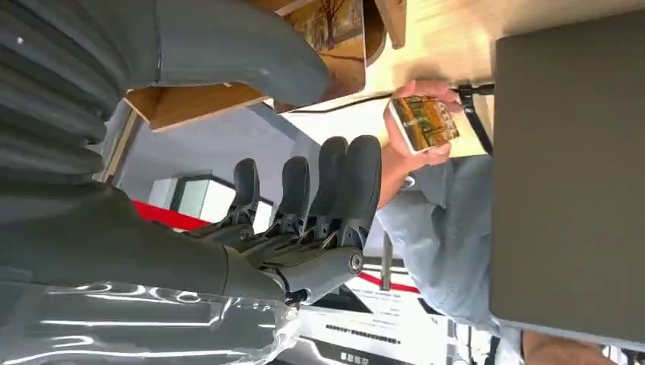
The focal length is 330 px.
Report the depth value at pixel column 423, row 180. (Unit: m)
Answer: 0.848 meters
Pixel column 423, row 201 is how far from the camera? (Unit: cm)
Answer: 74.2 centimeters
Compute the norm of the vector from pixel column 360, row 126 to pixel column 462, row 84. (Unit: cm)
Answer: 19.1 centimeters
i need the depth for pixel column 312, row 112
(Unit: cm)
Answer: 53.7 centimeters
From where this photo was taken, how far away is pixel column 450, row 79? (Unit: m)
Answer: 0.420 meters
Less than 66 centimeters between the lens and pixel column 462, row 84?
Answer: yes
